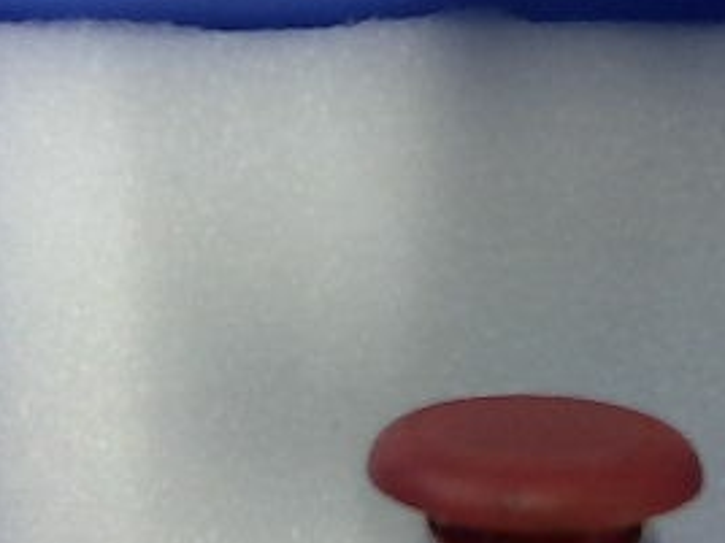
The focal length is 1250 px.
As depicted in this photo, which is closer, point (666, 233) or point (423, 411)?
point (423, 411)

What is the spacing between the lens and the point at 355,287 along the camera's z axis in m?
0.19

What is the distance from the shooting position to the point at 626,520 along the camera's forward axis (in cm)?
13.0

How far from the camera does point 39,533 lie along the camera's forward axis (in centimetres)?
19.7

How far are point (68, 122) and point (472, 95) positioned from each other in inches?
2.42

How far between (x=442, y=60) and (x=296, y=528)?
0.247ft

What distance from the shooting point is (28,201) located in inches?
7.62

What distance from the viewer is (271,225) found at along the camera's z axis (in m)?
0.19

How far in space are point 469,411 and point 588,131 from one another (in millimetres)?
59

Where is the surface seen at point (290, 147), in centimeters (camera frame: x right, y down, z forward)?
(-1.1, -1.9, 19.1)

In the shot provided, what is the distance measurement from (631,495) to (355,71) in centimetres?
8.5

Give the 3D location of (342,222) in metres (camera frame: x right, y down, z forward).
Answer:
(-0.003, -0.007, 0.192)

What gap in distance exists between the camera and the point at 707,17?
7.33 inches

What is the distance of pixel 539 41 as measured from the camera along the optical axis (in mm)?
189

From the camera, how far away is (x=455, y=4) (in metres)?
0.19

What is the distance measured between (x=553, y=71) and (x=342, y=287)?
0.05m

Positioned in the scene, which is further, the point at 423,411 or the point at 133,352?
the point at 133,352

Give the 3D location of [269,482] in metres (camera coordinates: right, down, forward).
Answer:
(-0.014, 0.032, 0.195)

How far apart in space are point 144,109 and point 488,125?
2.06 inches

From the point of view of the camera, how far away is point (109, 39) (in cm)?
19.2

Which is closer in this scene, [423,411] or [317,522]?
[423,411]
